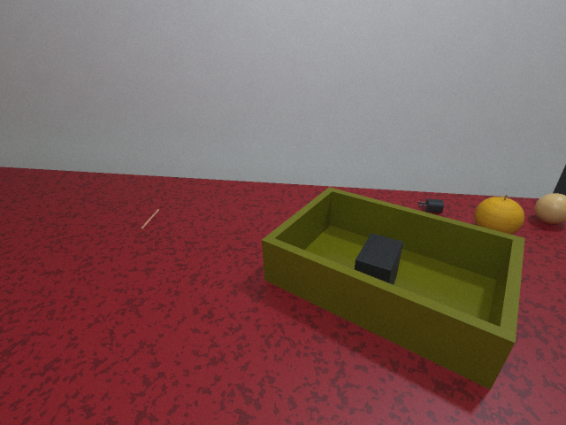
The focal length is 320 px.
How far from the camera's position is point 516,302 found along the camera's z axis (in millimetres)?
334

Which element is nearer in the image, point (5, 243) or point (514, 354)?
point (514, 354)

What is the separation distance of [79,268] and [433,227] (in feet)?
1.88

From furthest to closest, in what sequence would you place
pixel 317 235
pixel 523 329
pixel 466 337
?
pixel 317 235 → pixel 523 329 → pixel 466 337

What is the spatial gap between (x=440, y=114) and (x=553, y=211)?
35.9 centimetres

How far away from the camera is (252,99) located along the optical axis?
0.89 metres

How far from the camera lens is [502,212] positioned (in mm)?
525

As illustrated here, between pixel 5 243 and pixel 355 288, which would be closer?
pixel 355 288

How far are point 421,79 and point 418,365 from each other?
2.241ft

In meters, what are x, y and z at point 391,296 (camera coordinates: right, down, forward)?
(0.121, 0.093, 0.353)

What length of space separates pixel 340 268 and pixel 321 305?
0.07 metres

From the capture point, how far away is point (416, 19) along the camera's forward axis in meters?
0.72

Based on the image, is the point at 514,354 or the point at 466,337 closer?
the point at 466,337

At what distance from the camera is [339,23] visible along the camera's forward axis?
29.75 inches

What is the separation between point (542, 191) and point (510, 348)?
769mm

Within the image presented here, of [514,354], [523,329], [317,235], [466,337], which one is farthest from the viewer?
[317,235]

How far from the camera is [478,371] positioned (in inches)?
12.94

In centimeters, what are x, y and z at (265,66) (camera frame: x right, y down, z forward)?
(-4.6, -38.5, 83.6)

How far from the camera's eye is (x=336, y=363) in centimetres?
36.1

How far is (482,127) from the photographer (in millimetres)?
809

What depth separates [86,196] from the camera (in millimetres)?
749

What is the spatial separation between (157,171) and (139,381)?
833 mm

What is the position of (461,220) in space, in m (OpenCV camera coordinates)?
(0.346, 0.015, 0.613)
